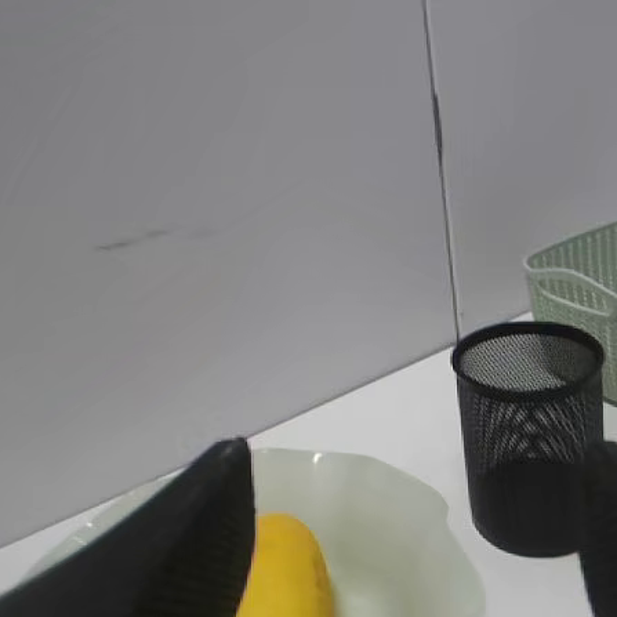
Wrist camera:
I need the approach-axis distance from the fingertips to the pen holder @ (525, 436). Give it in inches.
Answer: 7.6 inches.
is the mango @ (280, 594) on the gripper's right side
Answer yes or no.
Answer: No.
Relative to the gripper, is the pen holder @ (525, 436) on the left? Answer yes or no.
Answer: No.
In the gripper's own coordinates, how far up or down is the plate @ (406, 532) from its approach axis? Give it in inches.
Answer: 5.9 inches down.
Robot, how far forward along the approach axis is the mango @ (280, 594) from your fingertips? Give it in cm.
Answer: 12.7 centimetres.
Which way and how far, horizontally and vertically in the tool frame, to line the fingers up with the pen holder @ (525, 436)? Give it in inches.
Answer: 2.4 inches to the right, then 4.3 inches down.
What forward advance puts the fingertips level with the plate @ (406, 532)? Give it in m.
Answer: 0.170 metres.
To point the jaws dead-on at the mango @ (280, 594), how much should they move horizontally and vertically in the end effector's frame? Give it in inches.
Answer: 2.1 inches to the left, then 5.8 inches down.
